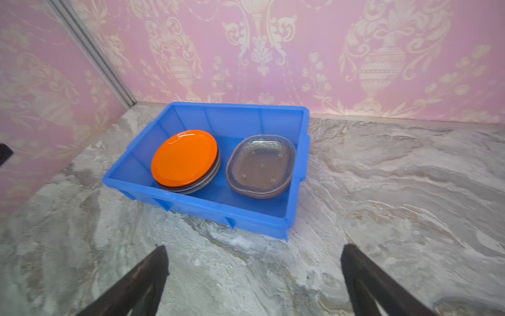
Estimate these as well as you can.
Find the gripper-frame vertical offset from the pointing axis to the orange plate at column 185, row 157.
11.2cm down
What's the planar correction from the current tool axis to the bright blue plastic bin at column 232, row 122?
5.4cm to the left, then 4.2cm down
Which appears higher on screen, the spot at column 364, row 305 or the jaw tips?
the jaw tips
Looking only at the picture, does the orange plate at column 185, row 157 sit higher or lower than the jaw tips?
higher
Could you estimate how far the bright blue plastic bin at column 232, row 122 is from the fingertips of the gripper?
~37.4cm
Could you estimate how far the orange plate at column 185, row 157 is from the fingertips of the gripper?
~38.3cm
